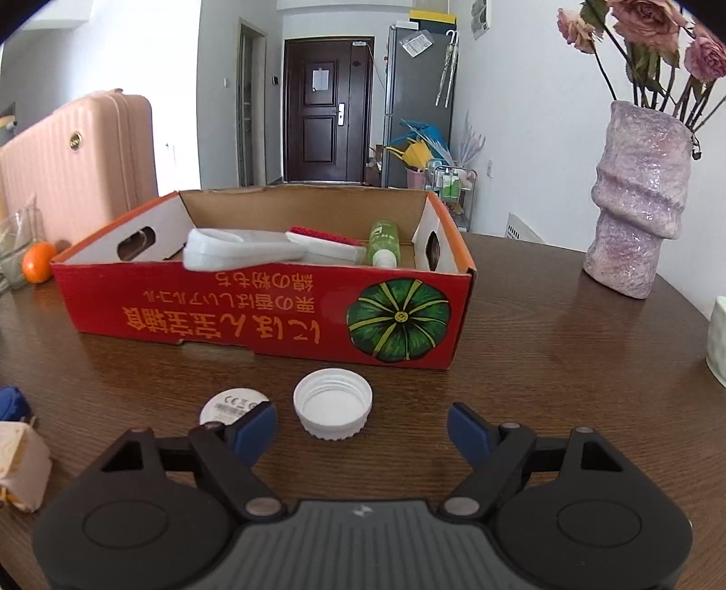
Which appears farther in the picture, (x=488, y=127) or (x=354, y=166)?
(x=354, y=166)

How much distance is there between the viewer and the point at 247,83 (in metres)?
2.754

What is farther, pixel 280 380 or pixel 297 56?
pixel 297 56

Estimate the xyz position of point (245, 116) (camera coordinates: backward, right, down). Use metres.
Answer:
(-2.964, -1.281, -2.280)

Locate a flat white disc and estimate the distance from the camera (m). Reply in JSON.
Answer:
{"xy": [231, 403], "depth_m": 0.172}

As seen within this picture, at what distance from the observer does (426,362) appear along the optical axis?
0.211 metres

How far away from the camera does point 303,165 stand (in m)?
4.233

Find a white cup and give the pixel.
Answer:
(716, 344)

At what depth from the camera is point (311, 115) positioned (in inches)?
150.09

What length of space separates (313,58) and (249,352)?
4723 mm

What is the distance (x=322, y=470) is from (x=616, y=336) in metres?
0.292

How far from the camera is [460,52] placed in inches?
74.88

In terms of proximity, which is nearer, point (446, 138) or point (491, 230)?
point (491, 230)

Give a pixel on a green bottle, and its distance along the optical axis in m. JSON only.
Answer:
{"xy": [384, 240], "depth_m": 0.324}

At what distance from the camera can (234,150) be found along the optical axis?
2.834 m

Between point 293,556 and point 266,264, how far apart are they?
0.155m

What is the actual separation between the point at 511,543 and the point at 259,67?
14.145 ft

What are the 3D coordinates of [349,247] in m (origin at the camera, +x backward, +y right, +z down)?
(-0.221, -0.010, -0.053)

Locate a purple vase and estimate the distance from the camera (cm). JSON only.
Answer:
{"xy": [635, 204], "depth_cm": 27.4}

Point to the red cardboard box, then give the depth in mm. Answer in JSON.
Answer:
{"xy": [254, 317], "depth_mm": 199}

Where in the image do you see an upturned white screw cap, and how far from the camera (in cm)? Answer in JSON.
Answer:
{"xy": [332, 408], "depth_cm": 16.8}

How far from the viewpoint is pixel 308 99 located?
367.8 centimetres

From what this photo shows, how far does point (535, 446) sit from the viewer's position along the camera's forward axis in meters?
0.084
